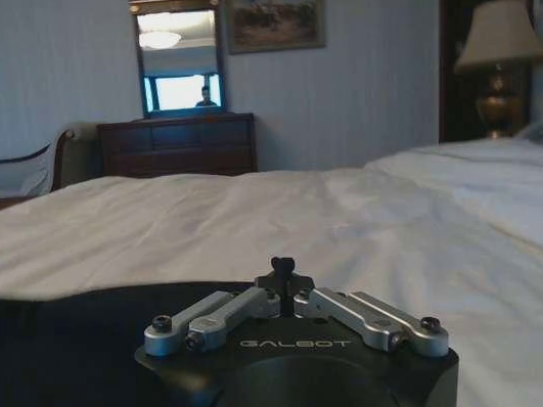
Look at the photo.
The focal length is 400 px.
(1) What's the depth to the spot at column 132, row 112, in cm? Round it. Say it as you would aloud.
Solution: Three hundred thirty-five centimetres
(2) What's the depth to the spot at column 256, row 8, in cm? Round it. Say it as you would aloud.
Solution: Three hundred twenty-one centimetres
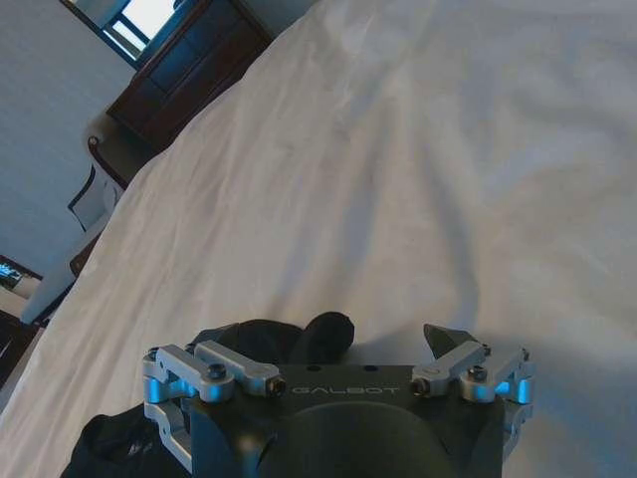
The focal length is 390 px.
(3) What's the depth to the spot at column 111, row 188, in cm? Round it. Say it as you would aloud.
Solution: Two hundred eighty centimetres
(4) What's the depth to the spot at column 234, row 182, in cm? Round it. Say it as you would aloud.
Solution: Sixty centimetres
